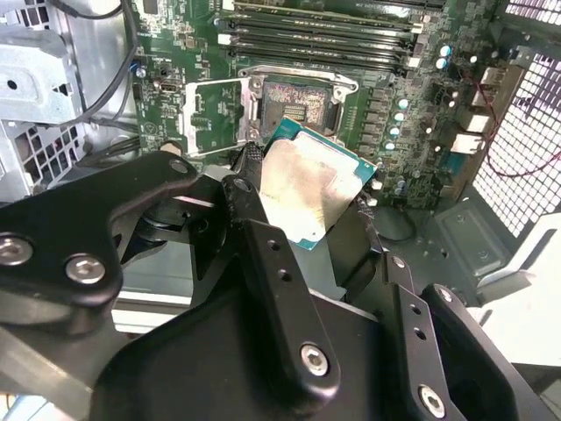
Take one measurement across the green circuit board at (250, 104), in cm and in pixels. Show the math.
Actual size ≈ 27.6 cm
Endpoints: (136, 104), (449, 104)
Size in the image = 449 - 136 = 313 px
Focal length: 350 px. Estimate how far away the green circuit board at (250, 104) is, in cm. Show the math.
Distance from the camera = focal length · actual size / size in the image = 350 · 27.6 / 313 = 30.9 cm
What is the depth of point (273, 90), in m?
0.297
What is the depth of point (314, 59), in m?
0.284
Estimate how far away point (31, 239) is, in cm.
6.0
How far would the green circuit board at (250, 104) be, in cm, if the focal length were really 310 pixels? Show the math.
Distance from the camera = focal length · actual size / size in the image = 310 · 27.6 / 313 = 27.3 cm
